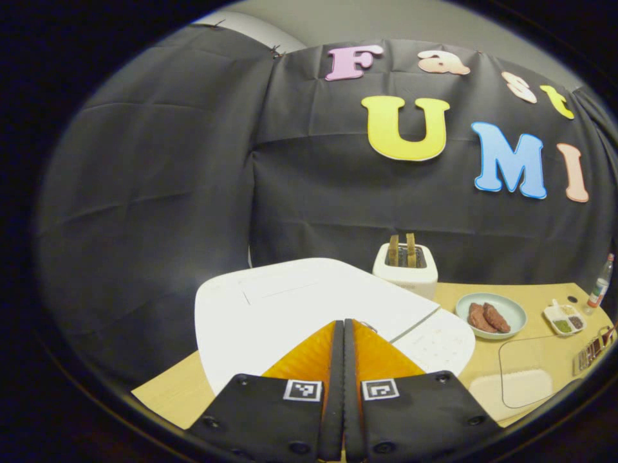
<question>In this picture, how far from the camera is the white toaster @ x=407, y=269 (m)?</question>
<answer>0.368</answer>
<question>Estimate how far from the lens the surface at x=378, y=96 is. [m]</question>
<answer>0.637</answer>
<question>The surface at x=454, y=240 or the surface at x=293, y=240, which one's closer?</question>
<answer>surface at x=454, y=240</answer>
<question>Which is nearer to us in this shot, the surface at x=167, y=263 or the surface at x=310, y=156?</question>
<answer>surface at x=167, y=263</answer>
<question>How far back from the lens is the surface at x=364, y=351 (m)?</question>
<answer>0.099</answer>
